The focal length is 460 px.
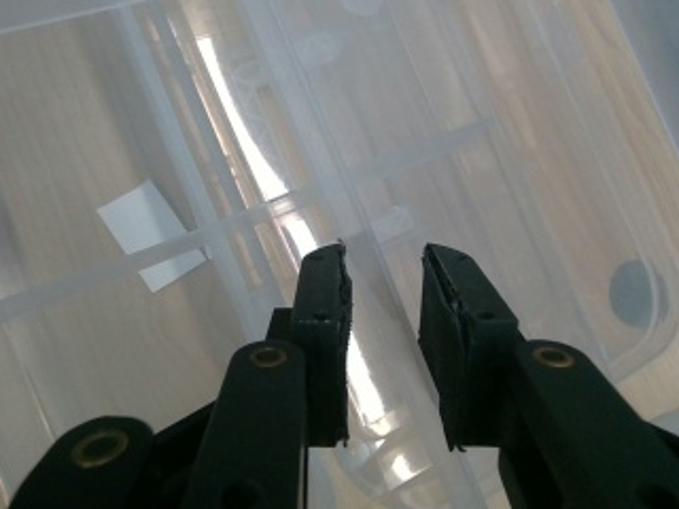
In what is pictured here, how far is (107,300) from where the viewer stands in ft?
0.772

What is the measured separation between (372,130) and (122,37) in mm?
149

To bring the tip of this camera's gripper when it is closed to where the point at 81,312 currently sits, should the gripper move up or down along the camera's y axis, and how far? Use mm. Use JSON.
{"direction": "down", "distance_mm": 23}

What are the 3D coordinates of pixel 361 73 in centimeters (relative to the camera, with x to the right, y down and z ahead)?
(1.4, -11.2, 28.3)

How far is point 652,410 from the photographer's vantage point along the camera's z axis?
29.4cm

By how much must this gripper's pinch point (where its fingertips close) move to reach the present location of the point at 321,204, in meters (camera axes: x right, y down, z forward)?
(-0.021, -0.035, 0.155)

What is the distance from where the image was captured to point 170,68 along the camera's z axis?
257mm

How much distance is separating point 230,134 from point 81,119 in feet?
0.250

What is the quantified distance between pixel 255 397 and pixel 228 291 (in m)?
0.193

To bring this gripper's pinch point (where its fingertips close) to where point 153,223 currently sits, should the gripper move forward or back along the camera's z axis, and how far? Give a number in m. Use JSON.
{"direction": "forward", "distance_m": 0.131}

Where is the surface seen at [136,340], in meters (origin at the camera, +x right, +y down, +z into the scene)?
(-0.103, 0.044, 0.236)

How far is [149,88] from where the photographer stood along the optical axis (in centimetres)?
25.3

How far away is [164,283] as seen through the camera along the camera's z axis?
242mm

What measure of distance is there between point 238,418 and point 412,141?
0.252 metres

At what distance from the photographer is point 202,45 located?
26.3cm

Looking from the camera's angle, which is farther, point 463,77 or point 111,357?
point 463,77

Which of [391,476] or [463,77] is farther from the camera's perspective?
[463,77]

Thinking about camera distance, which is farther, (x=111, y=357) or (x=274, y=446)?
(x=111, y=357)

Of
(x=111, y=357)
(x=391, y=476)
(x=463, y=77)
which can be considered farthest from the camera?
(x=463, y=77)

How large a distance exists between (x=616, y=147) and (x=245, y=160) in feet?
0.853

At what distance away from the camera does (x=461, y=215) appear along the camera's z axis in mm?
288

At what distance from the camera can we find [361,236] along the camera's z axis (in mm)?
270

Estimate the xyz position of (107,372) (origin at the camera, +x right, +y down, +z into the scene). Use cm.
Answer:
(-11.6, 5.9, 23.1)

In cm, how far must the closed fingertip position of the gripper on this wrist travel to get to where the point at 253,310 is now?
15.1

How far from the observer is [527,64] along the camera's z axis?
0.315 meters

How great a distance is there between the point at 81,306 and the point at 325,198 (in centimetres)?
14.0

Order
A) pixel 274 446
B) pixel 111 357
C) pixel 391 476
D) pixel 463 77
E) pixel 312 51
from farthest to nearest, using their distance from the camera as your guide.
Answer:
pixel 463 77, pixel 312 51, pixel 391 476, pixel 111 357, pixel 274 446
